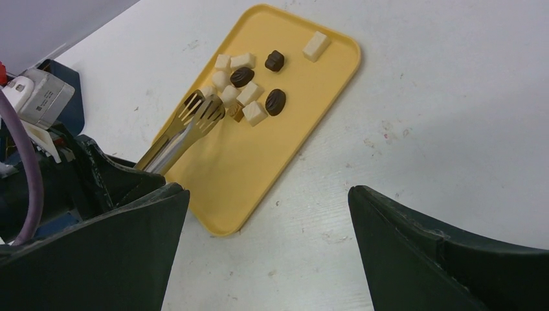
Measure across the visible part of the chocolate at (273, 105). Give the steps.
Actual span: about 3.5 cm
Edges: (269, 114), (281, 90)
Span in pixels = sqrt((281 - 269)^2 + (114 - 90)^2) = 27 px
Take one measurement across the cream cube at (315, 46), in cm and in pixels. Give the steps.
Actual span: about 3.7 cm
Edges: (307, 59), (324, 34)
Span in pixels = sqrt((324 - 307)^2 + (59 - 34)^2) = 30 px
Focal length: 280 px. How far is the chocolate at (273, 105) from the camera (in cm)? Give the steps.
Depth = focal length * actual span / span in pixels = 280 * 3.5 / 27 = 36.3 cm
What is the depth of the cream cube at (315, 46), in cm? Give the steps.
Depth = focal length * actual span / span in pixels = 280 * 3.7 / 30 = 34.5 cm
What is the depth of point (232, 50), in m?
0.448
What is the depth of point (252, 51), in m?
0.429
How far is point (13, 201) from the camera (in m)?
0.230
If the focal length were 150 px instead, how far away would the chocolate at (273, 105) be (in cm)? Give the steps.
Depth = focal length * actual span / span in pixels = 150 * 3.5 / 27 = 19.4 cm
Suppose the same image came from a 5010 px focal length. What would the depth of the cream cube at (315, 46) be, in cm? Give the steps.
Depth = focal length * actual span / span in pixels = 5010 * 3.7 / 30 = 617.9 cm
